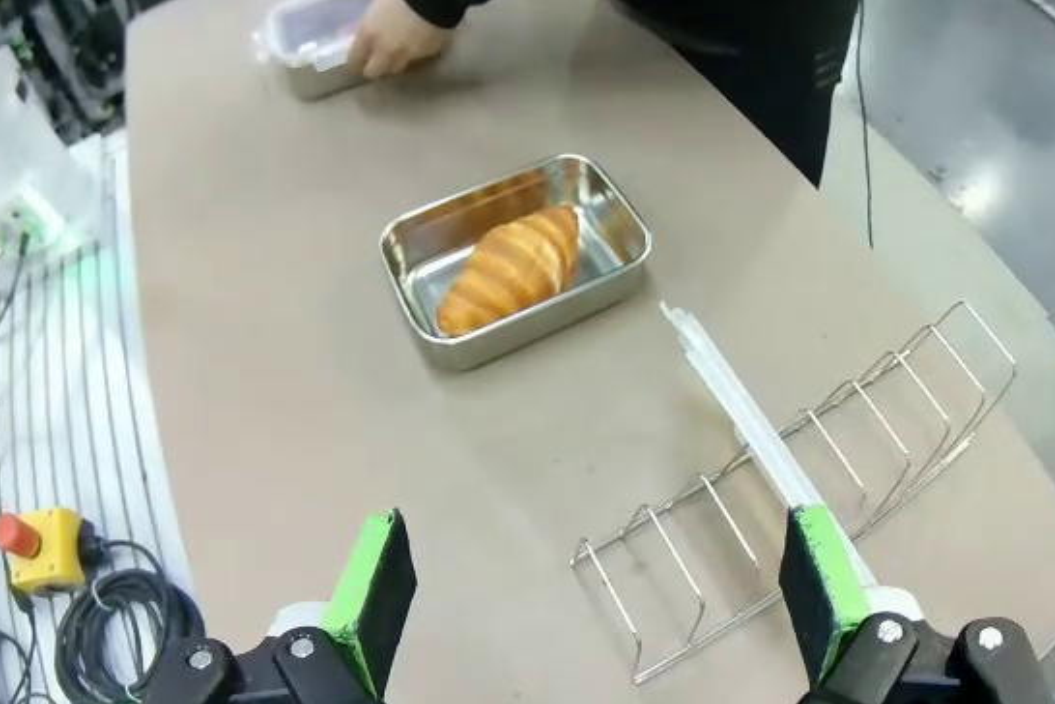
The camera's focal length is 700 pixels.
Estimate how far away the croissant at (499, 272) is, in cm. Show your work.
True size ≈ 10.3 cm
Edge pixels: (444, 296), (578, 239)
Size in pixels = √((578 - 444)² + (296 - 239)²) = 146 px
Distance = focal length × true size / size in pixels = 700 × 10.3 / 146 = 49.4 cm
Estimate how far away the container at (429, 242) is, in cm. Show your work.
True size ≈ 12.2 cm
Edge pixels: (489, 184), (552, 332)
Size in pixels = √((552 - 489)² + (332 - 184)²) = 161 px
Distance = focal length × true size / size in pixels = 700 × 12.2 / 161 = 53.0 cm
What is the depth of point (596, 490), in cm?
45.1
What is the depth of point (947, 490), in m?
0.405
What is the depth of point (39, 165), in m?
0.741
